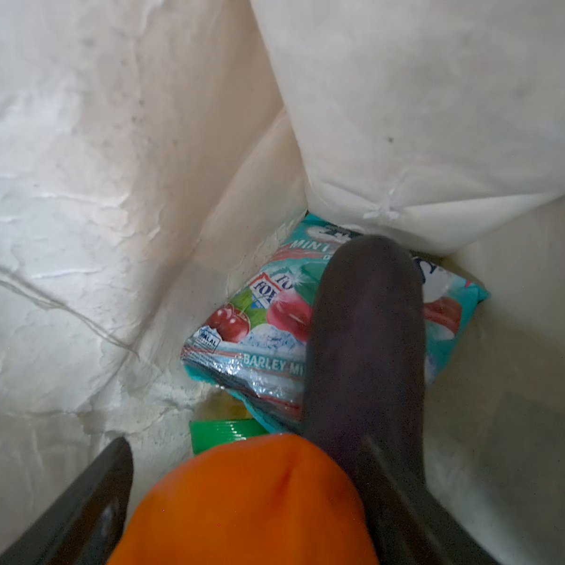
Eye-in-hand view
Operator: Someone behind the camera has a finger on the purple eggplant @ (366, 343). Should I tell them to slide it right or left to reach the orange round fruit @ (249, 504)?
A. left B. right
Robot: A. left
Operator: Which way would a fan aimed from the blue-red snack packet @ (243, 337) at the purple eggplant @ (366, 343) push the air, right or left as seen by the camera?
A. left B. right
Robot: B. right
